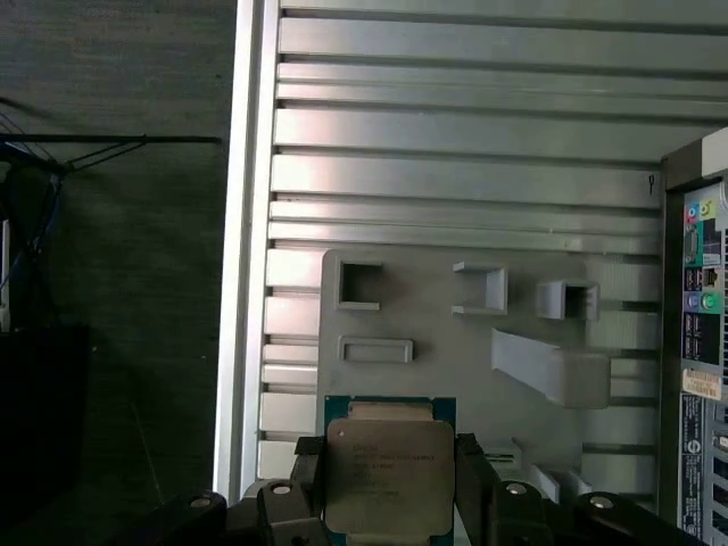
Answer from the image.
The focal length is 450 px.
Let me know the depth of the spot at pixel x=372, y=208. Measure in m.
0.381 m.

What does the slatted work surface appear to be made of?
The slatted work surface appears to be made of bare metal, likely aluminium.

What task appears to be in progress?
A gripper appears to be holding a computer processor above a work surface, possibly as part of a computer assembly or disassembly task.

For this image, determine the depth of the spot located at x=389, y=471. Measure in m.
0.149 m.

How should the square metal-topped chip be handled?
Gently, by its edges

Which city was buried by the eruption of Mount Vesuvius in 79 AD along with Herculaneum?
The Roman city of Pompeii was buried by that eruption.

